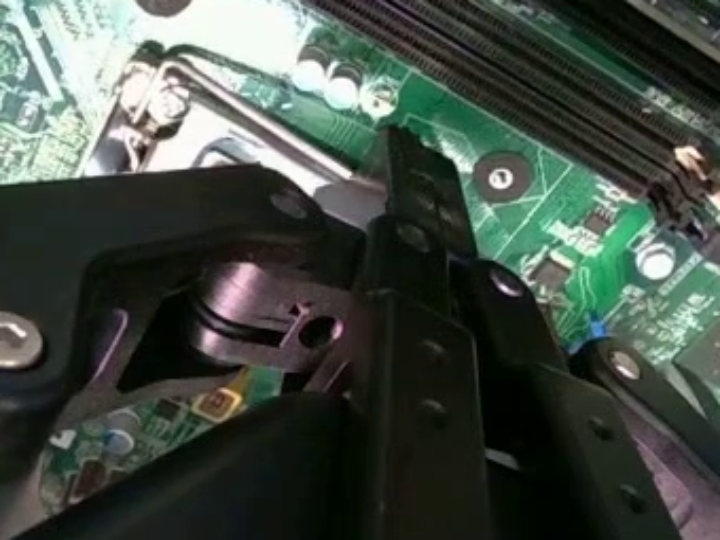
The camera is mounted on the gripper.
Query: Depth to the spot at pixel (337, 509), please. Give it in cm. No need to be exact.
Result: 8
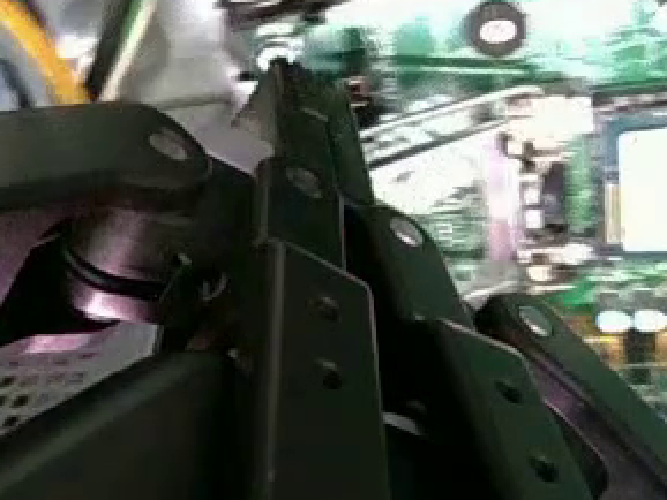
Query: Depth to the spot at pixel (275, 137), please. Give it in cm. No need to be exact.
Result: 14
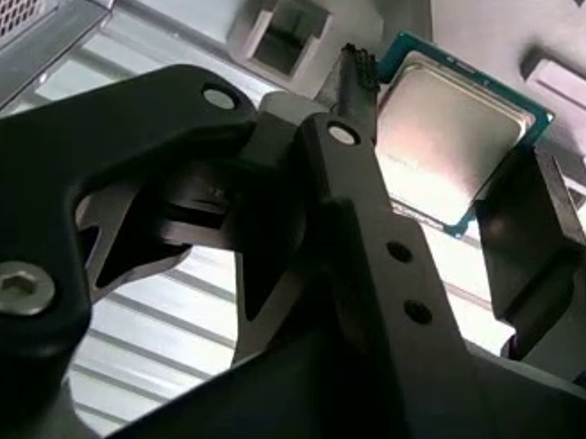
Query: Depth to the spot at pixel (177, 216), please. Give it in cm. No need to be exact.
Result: 12
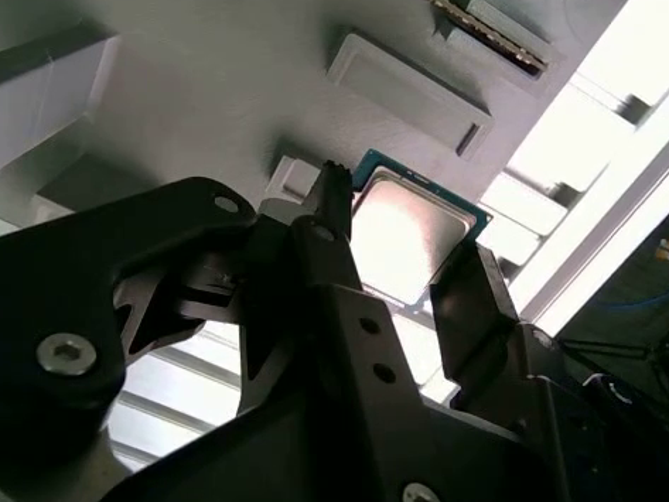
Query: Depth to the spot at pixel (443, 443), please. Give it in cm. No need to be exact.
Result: 8
